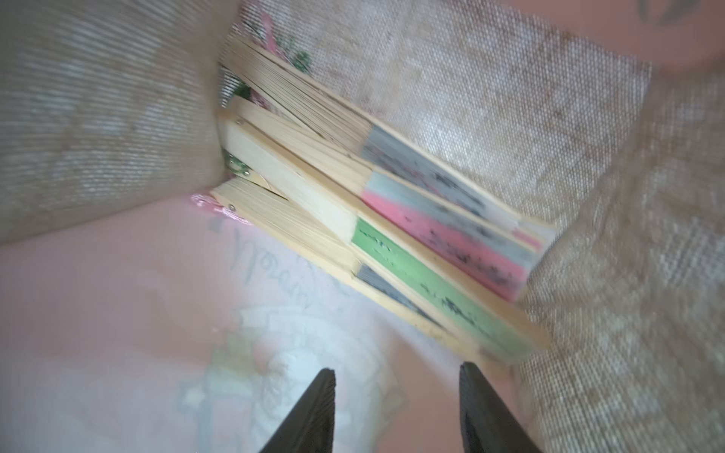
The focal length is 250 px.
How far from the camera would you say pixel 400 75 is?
145 mm

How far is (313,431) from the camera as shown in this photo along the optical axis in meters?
0.070

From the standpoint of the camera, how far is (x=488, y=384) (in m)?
0.080

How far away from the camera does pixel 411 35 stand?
0.449 ft

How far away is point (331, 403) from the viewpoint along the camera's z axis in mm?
87

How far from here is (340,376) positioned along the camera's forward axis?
5.62 inches

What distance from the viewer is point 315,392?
0.077 m
